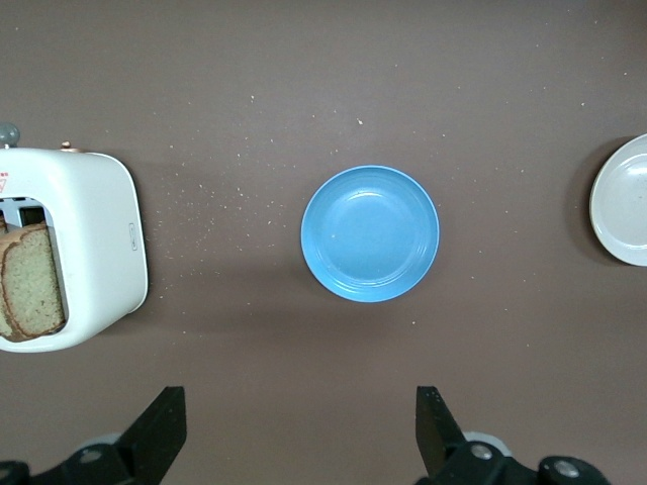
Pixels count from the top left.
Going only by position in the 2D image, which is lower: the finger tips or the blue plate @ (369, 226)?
The finger tips.

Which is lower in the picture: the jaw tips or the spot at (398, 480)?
The spot at (398, 480).

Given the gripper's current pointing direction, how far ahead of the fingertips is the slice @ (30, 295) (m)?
0.216 metres.

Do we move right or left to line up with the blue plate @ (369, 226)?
Right.

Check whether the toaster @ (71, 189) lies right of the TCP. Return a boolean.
False

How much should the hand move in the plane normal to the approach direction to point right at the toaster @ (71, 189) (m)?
Left 0.261 metres, then up 0.101 metres.

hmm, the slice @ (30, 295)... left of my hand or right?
Left.

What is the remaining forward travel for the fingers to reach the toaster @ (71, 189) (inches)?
10.1 inches.

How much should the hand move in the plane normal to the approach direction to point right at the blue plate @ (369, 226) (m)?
Right 0.071 metres, then up 0.055 metres.

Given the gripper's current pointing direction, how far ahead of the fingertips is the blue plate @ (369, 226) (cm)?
41.5 centimetres.

